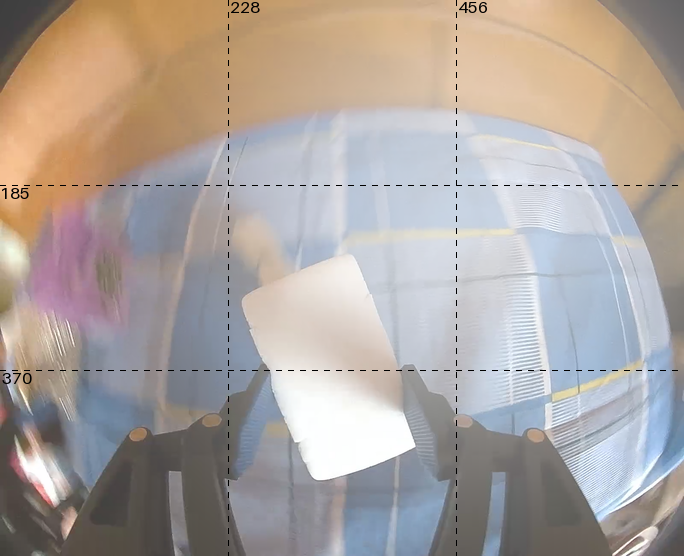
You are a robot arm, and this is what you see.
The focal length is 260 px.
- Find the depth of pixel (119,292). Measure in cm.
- 24.9 cm
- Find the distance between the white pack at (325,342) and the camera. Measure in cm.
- 11.5 cm
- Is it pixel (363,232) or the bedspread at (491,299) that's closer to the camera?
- the bedspread at (491,299)
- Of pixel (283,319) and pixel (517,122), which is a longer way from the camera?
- pixel (517,122)
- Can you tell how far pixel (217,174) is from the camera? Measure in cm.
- 31.4 cm
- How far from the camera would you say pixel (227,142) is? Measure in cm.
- 34.2 cm
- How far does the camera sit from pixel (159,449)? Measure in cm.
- 6.1 cm
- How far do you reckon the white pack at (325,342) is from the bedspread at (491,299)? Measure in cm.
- 16.9 cm
